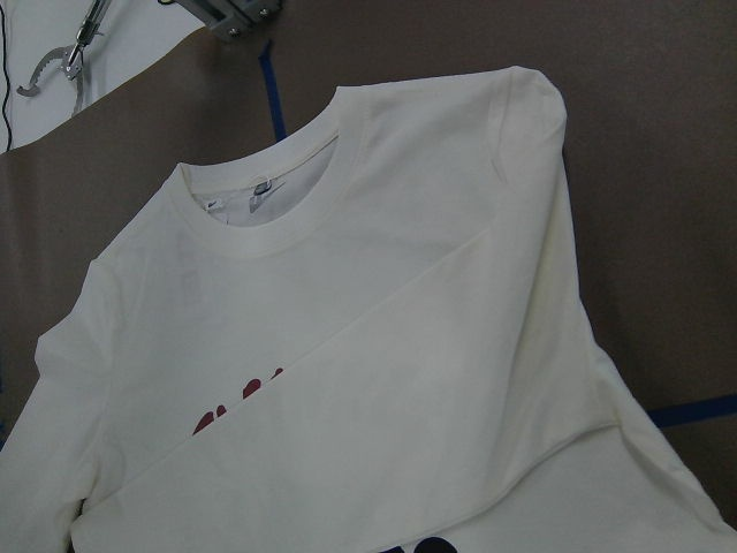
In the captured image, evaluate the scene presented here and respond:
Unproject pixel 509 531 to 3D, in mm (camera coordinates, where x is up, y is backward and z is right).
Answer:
(-154, -318, 83)

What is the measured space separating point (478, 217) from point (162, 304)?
0.286 meters

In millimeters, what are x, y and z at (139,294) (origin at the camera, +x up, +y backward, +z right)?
(-18, -483, -209)

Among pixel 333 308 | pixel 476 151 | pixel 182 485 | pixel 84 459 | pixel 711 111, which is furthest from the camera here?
pixel 84 459

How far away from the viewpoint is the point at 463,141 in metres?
0.365

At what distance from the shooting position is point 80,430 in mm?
493

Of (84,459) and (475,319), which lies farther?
(84,459)

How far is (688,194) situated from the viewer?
0.987 ft

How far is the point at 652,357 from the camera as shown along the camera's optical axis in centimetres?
29.8

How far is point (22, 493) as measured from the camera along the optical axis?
0.520 metres

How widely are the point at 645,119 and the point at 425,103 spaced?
0.470 ft

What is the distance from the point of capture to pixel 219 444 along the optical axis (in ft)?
1.381

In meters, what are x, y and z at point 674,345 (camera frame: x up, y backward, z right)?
(-0.039, -0.294, 0.168)

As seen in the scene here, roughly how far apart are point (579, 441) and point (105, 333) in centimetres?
41.5

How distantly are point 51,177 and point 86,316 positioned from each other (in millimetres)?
166

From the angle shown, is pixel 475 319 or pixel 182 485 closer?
pixel 475 319

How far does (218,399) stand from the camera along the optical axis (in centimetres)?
42.9

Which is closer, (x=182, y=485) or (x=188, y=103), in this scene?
(x=182, y=485)

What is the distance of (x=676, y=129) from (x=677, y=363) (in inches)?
5.27

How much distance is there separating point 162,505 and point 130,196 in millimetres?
278

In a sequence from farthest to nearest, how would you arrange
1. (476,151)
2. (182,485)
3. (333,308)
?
(182,485) > (333,308) > (476,151)

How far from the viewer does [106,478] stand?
0.469 metres

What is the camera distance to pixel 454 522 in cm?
33.1
